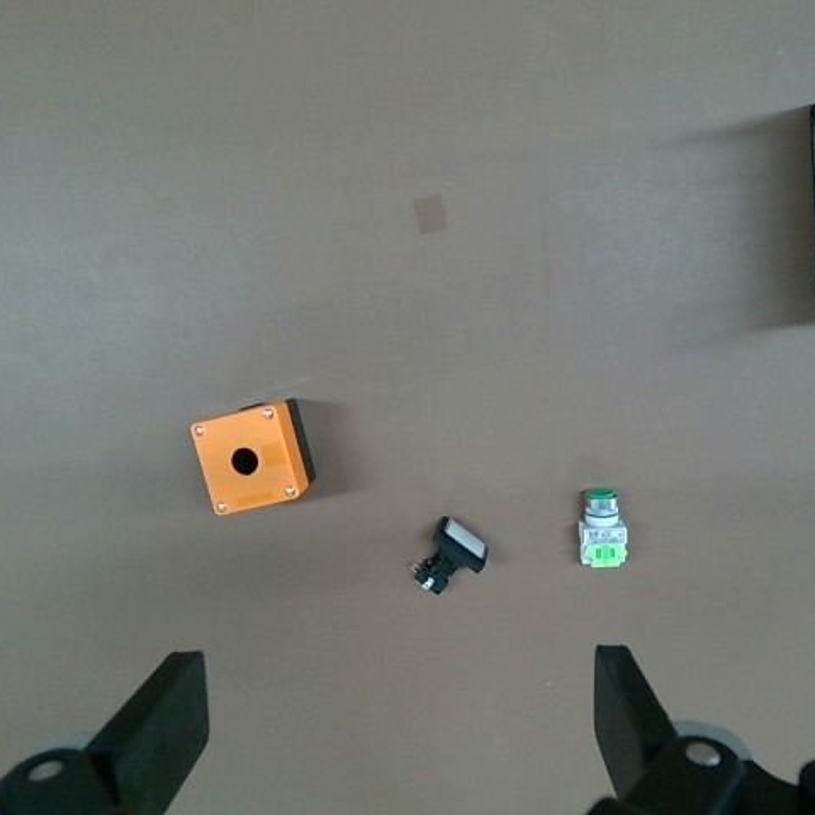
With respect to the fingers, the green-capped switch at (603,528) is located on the right.
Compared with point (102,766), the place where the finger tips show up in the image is higher.
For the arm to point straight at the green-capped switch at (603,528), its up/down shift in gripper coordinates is 68 millimeters down.
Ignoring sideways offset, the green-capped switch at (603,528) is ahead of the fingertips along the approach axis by 387 millimeters.
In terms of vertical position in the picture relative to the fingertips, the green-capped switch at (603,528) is further up.
